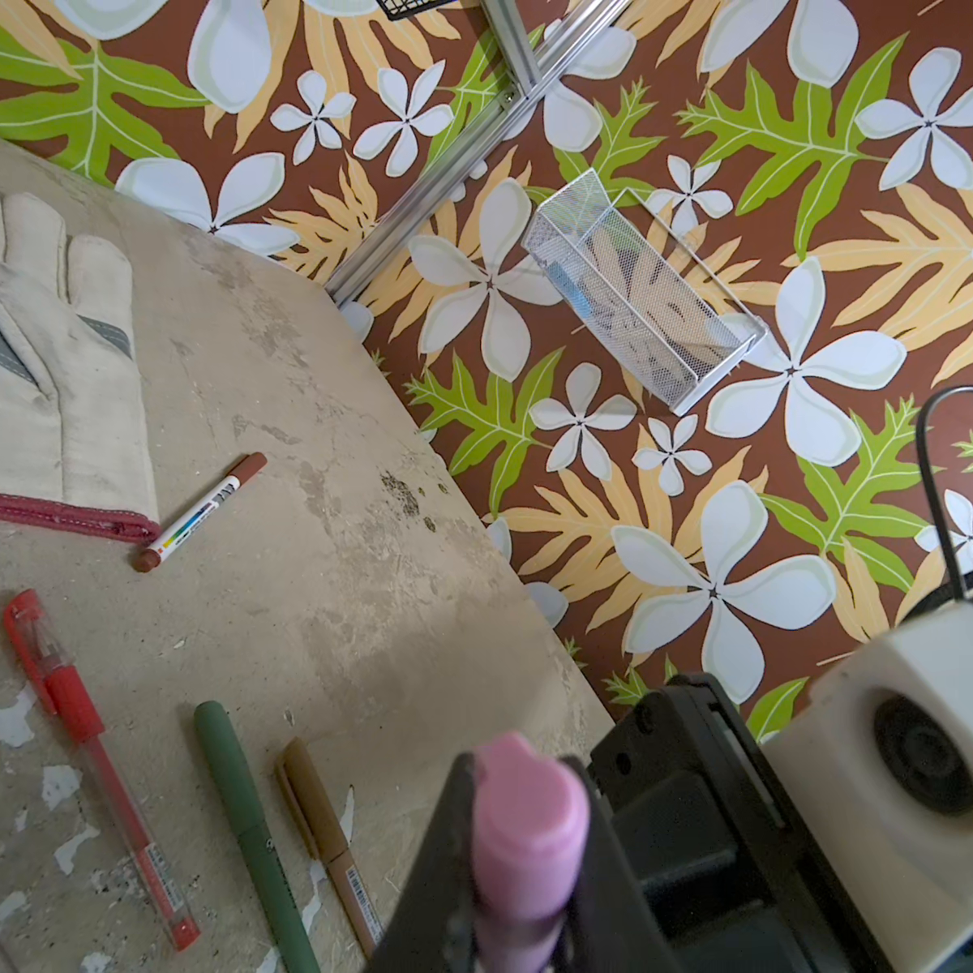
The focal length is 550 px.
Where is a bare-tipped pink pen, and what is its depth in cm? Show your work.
Pixel: (531, 802)
Endpoints: (472, 851), (581, 854)
Span in the image = sqrt((581 - 472)**2 + (854 - 851)**2) = 109 px
Physical span ~ 1.1 cm
Distance = focal length * physical span / span in the image = 550 * 1.1 / 109 = 5.6 cm
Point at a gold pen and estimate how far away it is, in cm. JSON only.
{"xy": [304, 792], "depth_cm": 27.5}
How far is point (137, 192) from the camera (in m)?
0.534
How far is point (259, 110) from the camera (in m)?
0.546
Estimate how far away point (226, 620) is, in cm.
30.9
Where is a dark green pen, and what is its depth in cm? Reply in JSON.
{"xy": [212, 724], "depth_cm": 25.6}
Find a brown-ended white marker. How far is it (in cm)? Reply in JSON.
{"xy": [250, 464], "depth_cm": 39.2}
